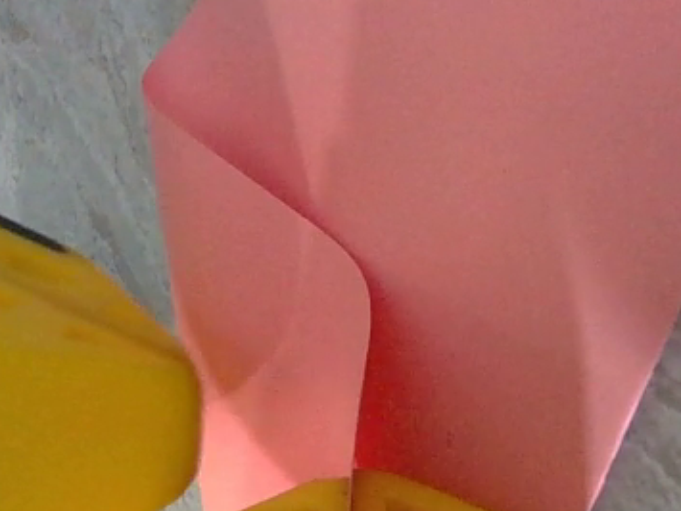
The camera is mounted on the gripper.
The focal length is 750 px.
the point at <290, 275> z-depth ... 0.108 meters.
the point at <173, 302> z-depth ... 0.134 meters.
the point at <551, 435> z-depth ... 0.079 meters.
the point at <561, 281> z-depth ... 0.077 meters.
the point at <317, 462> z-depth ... 0.104 meters.
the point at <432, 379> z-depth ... 0.090 meters.
